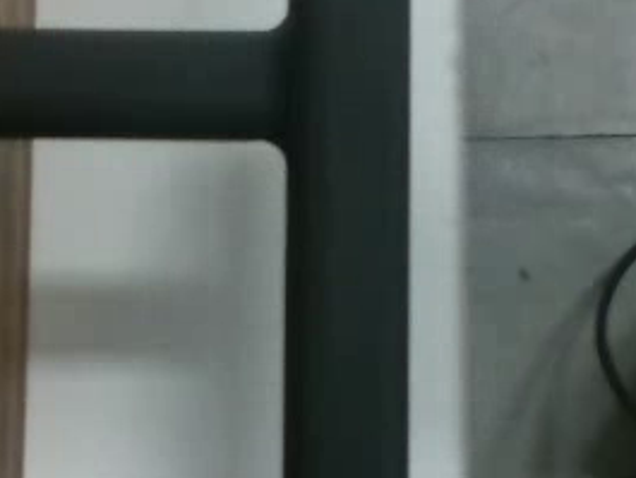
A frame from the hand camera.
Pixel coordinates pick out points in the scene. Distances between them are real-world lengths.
**Determine the distance from point x=73, y=375 to point x=210, y=166.**
4.3 centimeters.

**Are the camera and point x=416, y=164 less than 10 centimeters apart?**
Nope.

**How far back from the lens is point x=128, y=46?**
15.4 centimeters.

**Straight-line distance, point x=442, y=272 to point x=128, y=46?**
10.7 centimeters.

**I'd like the distance from the camera to point x=73, y=375.**
25.0 centimeters.

**What's the z-distance of point x=582, y=471 from the camera?**
75.9 centimeters.

**i need the depth for point x=442, y=272**
24.9 centimeters.

**For the log: distance between point x=582, y=471 and point x=416, y=164?**
54.0 centimeters.

